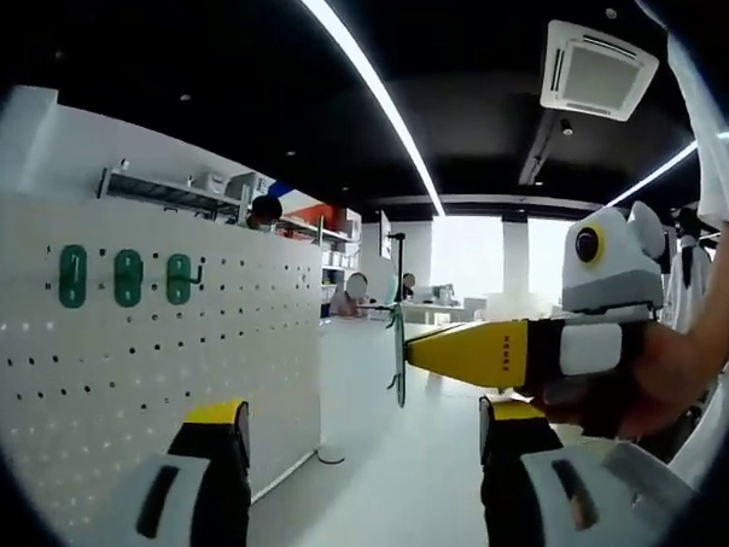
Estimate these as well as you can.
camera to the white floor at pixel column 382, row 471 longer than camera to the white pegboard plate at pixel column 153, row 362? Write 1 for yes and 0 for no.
1
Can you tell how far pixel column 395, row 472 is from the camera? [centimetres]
33.1
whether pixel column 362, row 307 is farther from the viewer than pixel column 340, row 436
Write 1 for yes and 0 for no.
1
